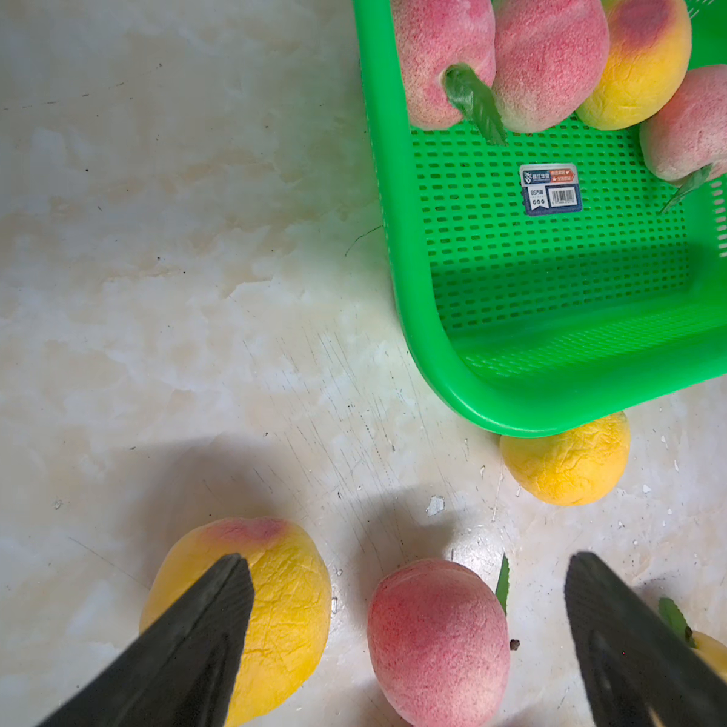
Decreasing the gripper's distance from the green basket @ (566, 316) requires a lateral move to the right.
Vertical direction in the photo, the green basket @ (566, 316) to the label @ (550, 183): up.
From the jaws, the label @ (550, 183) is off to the right as seen in the photo.
